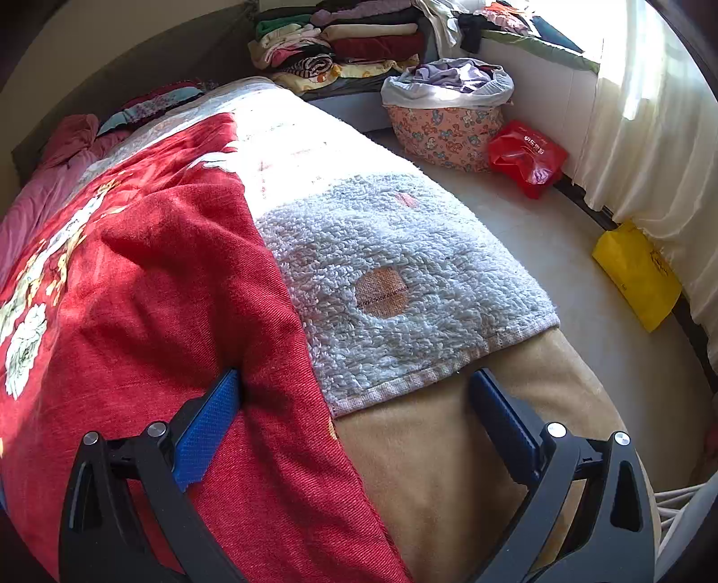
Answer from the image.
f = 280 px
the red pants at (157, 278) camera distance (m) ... 0.106
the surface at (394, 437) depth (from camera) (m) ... 0.078
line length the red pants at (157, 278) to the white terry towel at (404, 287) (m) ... 0.114
